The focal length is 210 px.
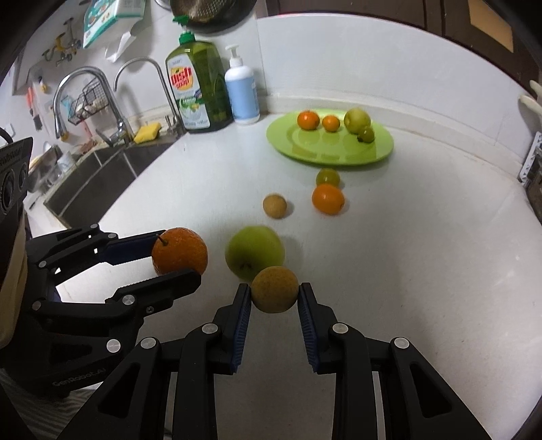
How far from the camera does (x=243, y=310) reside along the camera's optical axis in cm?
9.4

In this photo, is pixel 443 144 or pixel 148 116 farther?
pixel 148 116

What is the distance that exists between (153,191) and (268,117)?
300mm

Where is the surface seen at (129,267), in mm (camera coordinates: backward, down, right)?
(-214, 43, -180)

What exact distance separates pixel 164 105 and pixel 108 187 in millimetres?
335

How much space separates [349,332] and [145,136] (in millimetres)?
700

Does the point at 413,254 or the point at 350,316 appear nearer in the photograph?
the point at 350,316

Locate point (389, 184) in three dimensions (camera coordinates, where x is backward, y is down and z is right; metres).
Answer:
(-0.251, -0.067, 0.160)

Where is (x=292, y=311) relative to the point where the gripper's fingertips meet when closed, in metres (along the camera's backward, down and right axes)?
(-0.038, 0.030, 0.015)

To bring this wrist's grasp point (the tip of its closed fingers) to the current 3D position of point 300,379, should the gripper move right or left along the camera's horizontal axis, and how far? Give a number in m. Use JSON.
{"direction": "right", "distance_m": 0.020}

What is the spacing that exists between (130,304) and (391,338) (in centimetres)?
18.5

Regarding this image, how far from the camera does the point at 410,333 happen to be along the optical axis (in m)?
0.136

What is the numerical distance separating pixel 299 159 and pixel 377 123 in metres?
0.205

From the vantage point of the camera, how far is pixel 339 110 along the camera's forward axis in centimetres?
37.8

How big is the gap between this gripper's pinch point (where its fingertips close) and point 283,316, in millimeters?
49

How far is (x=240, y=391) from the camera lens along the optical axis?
127mm

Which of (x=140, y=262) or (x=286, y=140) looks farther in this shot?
(x=286, y=140)

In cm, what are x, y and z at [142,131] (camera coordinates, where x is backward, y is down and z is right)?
(-51.9, -32.5, -42.3)

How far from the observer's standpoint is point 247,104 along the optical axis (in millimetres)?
373

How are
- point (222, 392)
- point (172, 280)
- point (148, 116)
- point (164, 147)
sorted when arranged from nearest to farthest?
point (172, 280) → point (222, 392) → point (164, 147) → point (148, 116)

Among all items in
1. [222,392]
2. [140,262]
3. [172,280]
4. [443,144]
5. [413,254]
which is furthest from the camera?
[443,144]

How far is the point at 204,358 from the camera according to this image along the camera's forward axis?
61mm

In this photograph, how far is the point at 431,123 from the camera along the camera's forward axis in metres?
0.309

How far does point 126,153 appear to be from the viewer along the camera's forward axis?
22.06 inches

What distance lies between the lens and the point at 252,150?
33.8 cm

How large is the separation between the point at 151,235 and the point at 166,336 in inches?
3.89

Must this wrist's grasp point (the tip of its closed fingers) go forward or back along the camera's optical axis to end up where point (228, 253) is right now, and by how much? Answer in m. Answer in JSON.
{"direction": "forward", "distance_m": 0.040}
